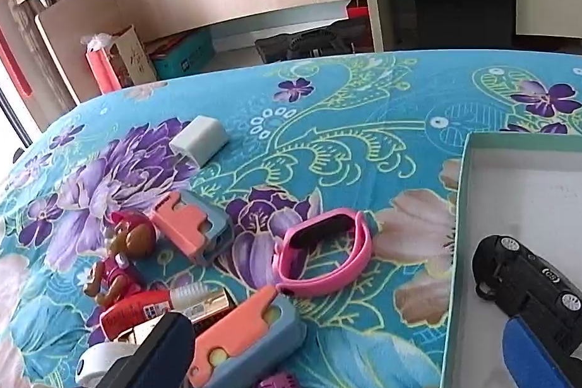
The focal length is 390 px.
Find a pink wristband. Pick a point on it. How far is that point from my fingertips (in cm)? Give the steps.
Where the fingertips would meet: at (348, 314), depth ≈ 12.9 cm
Pink wristband: at (303, 236), depth ≈ 24.0 cm
Forward = object depth − fingertip depth = 24.0 − 12.9 = 11.1 cm
Right of the fingertips ≈ -2.7 cm
Down from the fingertips ≈ -1.9 cm
Distance = √(forward² + right² + down²) = √(11.1² + (-2.7)² + (-1.9)²) = 11.6 cm
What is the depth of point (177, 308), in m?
0.206
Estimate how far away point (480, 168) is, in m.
0.264
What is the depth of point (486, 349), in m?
0.174
